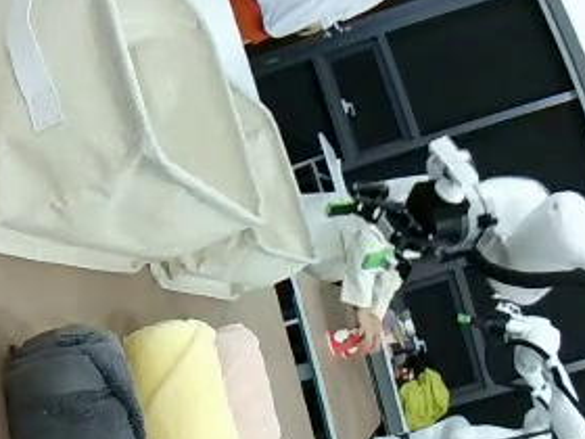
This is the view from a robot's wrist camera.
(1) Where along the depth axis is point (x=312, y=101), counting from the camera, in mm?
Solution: 4842
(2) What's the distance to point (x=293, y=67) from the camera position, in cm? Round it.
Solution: 488
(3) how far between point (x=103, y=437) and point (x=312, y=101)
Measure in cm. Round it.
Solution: 453
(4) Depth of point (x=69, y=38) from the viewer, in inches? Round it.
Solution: 17
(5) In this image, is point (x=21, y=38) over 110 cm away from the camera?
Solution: no
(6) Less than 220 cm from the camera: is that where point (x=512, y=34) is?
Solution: no
